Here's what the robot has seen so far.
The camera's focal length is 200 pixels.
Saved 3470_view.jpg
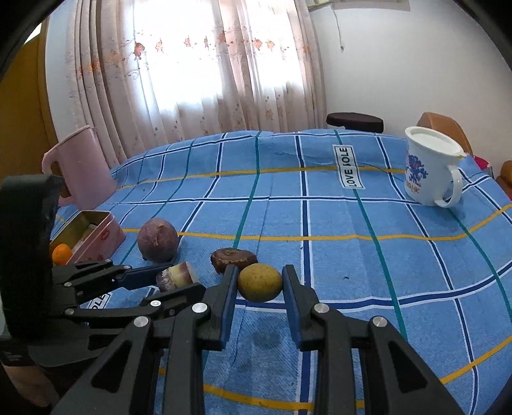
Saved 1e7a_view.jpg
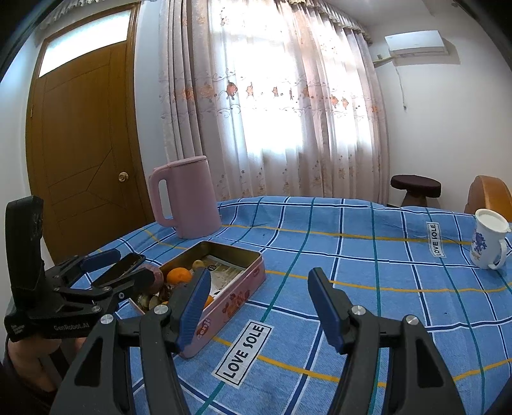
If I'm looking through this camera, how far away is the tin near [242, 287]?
The estimated depth of the tin near [242, 287] from the camera is 10.7 in.

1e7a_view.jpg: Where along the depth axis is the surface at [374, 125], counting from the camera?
The distance from the camera to the surface at [374, 125] is 68.6 in.

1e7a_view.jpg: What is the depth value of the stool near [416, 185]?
The image puts the stool near [416, 185] at a depth of 56.2 in.

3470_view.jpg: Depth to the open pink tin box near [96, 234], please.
The open pink tin box near [96, 234] is at a depth of 8.0 in.

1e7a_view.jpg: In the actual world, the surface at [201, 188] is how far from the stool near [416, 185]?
The straight-line distance between the surface at [201, 188] and the stool near [416, 185] is 76.4 in.

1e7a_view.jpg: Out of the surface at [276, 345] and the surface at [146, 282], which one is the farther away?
Of the surface at [276, 345] and the surface at [146, 282], the one with the larger depth is the surface at [276, 345].

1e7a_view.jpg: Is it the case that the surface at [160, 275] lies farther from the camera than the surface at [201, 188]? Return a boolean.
false

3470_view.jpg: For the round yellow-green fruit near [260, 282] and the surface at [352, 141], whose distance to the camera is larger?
Out of the round yellow-green fruit near [260, 282] and the surface at [352, 141], the one further from the camera is the surface at [352, 141].

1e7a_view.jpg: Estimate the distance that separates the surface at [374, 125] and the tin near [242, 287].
The distance of the surface at [374, 125] from the tin near [242, 287] is about 90.3 in.

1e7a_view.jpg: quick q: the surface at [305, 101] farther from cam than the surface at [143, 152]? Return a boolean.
true

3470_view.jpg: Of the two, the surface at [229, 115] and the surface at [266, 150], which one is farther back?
Measured from the camera, the farther of the surface at [229, 115] and the surface at [266, 150] is the surface at [229, 115].

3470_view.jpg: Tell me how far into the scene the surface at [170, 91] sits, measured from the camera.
The camera is separated from the surface at [170, 91] by 36.3 in.

